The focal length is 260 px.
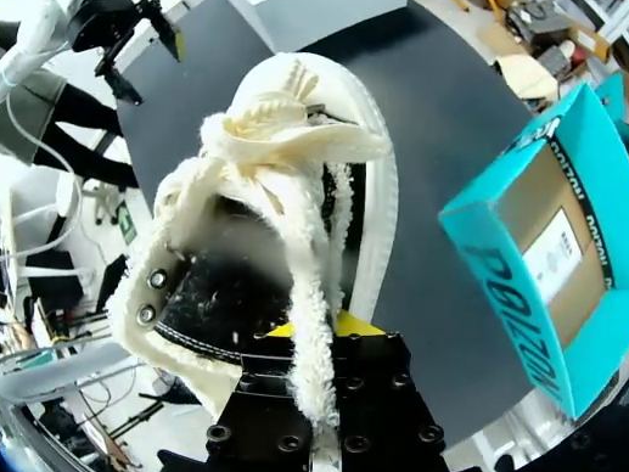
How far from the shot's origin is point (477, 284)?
0.321 m

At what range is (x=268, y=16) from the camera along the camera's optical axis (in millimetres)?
267

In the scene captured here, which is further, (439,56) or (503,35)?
(503,35)

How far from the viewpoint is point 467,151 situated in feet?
1.058

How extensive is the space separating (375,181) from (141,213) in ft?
5.283

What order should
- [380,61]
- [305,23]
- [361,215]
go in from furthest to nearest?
1. [380,61]
2. [305,23]
3. [361,215]

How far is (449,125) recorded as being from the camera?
0.327 meters

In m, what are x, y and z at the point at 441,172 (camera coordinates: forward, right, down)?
(0.331, 0.182, -0.090)

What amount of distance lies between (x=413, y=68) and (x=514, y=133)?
20.3 centimetres

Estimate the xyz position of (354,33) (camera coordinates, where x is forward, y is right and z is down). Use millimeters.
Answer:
(352, 68, -362)

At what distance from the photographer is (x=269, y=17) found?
0.269 meters

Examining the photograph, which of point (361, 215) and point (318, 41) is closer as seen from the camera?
point (361, 215)

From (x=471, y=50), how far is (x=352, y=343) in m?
0.518

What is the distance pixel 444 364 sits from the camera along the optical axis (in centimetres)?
32.8

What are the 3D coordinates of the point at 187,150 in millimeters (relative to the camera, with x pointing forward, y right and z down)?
(403, -229, -149)

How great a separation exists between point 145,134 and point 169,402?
93.0 centimetres

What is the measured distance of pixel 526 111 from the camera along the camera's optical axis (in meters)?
0.298

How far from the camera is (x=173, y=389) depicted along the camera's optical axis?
0.869 metres

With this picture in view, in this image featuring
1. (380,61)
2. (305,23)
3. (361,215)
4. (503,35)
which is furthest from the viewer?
(503,35)

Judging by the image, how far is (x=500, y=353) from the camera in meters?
0.309

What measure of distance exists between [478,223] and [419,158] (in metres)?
0.154

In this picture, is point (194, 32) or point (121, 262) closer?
point (194, 32)

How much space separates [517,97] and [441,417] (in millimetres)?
585
